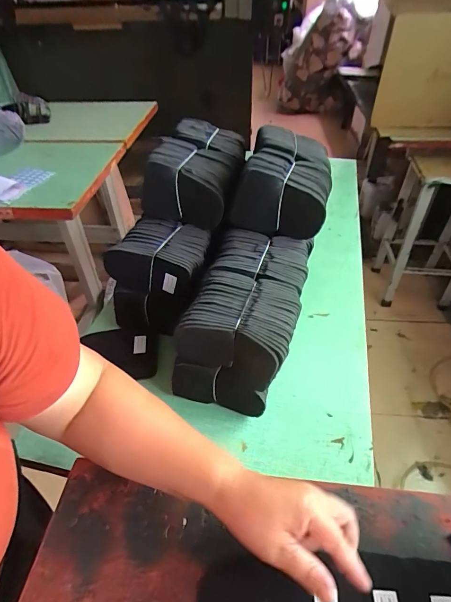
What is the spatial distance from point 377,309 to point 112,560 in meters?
1.650

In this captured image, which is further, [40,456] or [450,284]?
[450,284]

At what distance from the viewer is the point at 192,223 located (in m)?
0.639

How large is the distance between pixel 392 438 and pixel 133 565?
116.3 cm

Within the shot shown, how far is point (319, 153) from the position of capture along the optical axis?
0.660 metres

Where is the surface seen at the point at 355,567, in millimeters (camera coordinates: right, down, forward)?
(109, 223, 302)

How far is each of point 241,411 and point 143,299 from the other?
25.8cm

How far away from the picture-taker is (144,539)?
1.259 ft

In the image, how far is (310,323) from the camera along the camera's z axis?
71.8 cm

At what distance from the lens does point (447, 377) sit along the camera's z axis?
144.0 centimetres

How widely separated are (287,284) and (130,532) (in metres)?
0.361

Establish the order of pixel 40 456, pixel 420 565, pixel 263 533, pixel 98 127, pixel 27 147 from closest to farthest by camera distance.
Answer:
pixel 263 533
pixel 420 565
pixel 40 456
pixel 27 147
pixel 98 127

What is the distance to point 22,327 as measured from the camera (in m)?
0.270

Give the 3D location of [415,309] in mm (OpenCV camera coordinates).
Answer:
(921, 41, 1747)

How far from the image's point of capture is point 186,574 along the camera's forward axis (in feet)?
1.184

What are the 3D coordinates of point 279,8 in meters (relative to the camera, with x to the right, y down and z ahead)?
(0.287, -1.549, 1.917)

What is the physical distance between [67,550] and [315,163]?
65.0cm

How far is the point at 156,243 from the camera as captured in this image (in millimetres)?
598

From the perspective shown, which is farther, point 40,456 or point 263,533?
point 40,456

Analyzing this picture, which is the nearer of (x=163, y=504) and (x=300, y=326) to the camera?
(x=163, y=504)

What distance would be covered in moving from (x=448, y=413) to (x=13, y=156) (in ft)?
6.136

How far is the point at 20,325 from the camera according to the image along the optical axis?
0.268m

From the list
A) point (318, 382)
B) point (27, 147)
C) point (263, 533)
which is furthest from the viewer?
point (27, 147)
